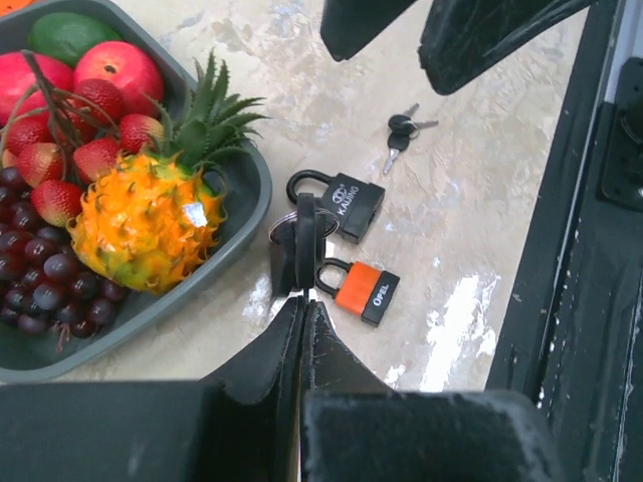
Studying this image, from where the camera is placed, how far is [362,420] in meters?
0.031

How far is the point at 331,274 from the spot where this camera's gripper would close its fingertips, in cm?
20.5

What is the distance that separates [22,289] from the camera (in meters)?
0.292

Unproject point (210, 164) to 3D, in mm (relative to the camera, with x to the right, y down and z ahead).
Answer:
(-93, -63, 309)

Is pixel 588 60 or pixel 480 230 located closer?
pixel 480 230

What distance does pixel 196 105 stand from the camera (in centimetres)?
30.0

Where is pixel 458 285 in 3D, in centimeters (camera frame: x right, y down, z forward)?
(11.7, 3.7, 35.0)

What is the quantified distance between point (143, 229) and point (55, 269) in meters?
0.076

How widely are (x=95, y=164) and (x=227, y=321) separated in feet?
0.544

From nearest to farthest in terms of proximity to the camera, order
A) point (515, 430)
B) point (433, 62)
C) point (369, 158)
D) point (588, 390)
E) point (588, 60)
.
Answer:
point (515, 430) < point (433, 62) < point (588, 390) < point (369, 158) < point (588, 60)

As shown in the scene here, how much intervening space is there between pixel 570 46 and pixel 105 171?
20.64 inches

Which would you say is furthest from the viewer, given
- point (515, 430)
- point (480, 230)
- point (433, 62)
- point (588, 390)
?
point (480, 230)

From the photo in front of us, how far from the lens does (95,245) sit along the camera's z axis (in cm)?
26.1

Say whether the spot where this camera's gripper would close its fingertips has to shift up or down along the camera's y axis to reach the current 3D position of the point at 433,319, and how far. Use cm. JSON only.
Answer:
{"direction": "down", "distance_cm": 4.1}

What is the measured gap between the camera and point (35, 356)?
0.988ft

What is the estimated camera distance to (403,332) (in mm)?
334

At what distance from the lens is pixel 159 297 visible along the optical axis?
33.7 cm

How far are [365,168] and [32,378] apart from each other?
1.045 feet

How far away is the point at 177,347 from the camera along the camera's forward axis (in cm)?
32.7

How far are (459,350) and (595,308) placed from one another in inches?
5.01

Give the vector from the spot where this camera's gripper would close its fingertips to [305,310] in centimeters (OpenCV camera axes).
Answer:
(0.1, -0.3, -2.0)

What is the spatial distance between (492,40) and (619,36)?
1.750ft

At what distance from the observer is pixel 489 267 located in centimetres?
35.7

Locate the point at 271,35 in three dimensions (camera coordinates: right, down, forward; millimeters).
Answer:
(-67, -250, 465)

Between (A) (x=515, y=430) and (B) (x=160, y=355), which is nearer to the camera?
(A) (x=515, y=430)

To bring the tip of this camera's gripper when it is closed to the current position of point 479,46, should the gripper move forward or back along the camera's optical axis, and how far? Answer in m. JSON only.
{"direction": "back", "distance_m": 0.063}

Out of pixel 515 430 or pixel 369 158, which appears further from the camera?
pixel 369 158
